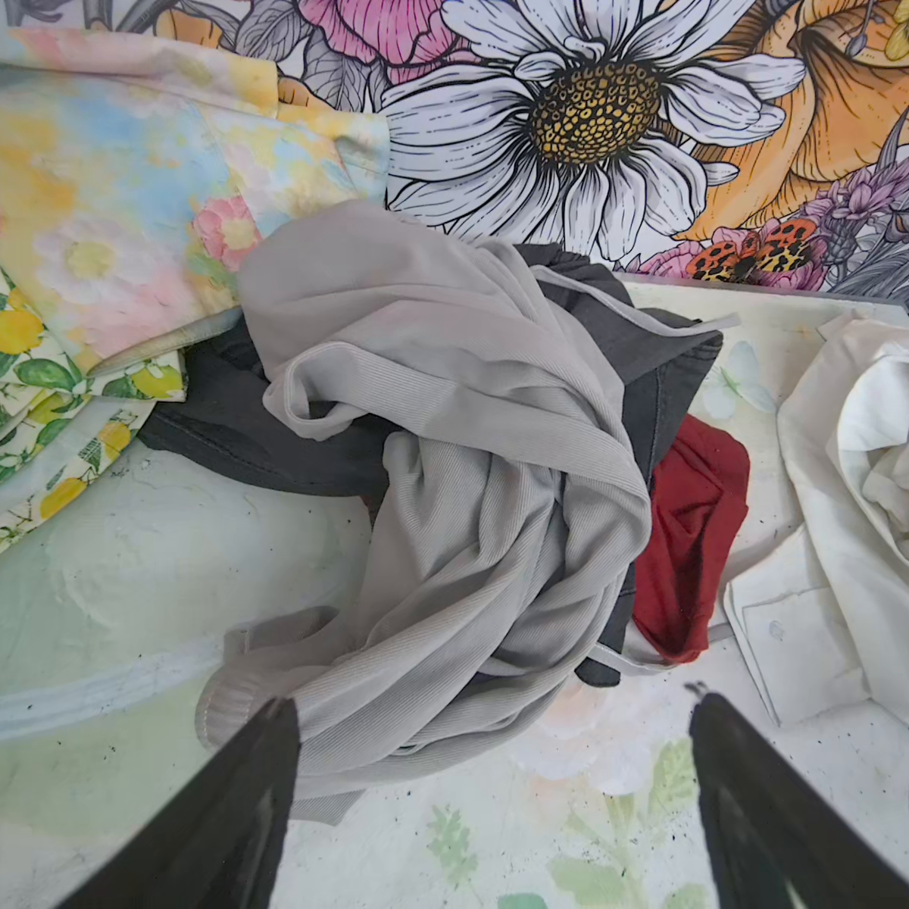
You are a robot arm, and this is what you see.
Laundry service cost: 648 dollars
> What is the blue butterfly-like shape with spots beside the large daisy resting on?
The spotted butterfly-like shape near the daisy is orange-red and black, not blue, and it is on pink flowers.
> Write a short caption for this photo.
Pile of fabrics on a floral surface
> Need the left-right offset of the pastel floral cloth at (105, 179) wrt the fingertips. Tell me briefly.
214mm left, roughly.
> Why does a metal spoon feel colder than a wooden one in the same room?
Metal conducts heat away from your hand faster than wood does.
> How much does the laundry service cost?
648 dollars
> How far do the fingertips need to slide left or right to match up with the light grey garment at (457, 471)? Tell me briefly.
About 16mm left, I think.
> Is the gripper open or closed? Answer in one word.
Open
